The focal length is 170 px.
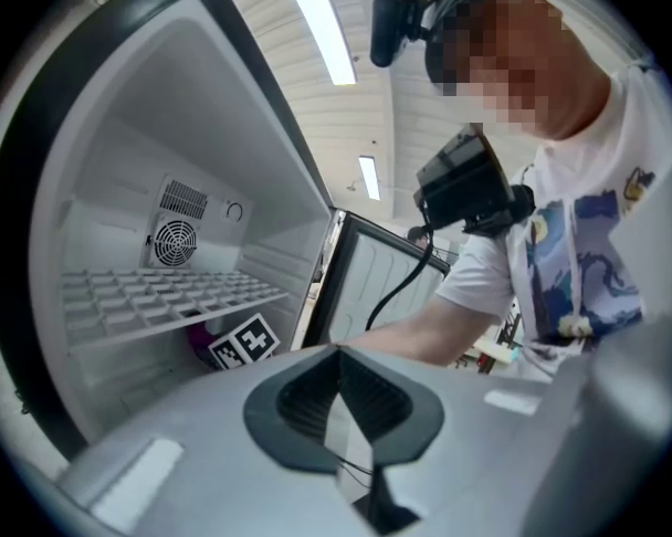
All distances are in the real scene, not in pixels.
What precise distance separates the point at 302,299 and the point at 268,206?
227 millimetres

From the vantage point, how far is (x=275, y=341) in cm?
24.9

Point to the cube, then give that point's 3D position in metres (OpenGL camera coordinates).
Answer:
(243, 343), at (-0.131, -0.106, -0.208)

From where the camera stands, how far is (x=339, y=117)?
160.8cm

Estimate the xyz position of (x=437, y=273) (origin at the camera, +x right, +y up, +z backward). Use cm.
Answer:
(29.8, -1.5, -44.8)

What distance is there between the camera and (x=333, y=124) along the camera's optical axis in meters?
1.749

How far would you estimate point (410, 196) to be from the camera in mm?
2867

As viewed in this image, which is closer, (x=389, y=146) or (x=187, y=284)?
(x=187, y=284)

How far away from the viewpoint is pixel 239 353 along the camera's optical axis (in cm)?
19.8

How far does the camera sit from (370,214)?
3.852m

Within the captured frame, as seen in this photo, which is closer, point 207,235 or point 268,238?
point 207,235

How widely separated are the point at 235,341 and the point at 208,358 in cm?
13.2

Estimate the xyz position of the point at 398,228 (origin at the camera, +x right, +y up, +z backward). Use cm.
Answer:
(153.5, 99.4, -389.4)

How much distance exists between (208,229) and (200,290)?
14.3 cm

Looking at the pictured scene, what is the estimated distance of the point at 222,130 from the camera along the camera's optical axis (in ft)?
0.367

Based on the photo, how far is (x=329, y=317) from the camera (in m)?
0.344

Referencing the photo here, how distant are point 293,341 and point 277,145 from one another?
36.7cm

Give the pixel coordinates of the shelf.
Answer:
(168, 291)

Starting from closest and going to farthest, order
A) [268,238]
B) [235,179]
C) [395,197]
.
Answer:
[235,179] → [268,238] → [395,197]
